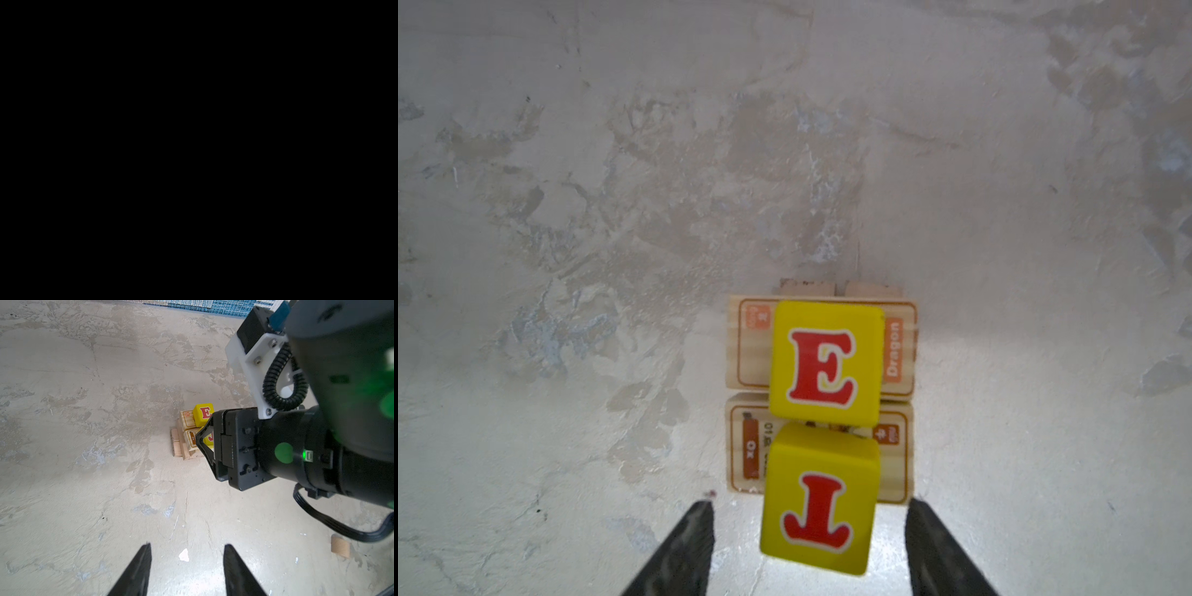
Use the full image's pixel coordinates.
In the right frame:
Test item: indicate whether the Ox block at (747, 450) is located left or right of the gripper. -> left
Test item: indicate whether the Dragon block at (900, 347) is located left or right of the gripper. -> right
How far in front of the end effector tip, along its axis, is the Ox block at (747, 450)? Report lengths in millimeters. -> 27
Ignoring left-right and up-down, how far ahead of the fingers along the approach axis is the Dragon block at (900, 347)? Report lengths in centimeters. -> 3.4
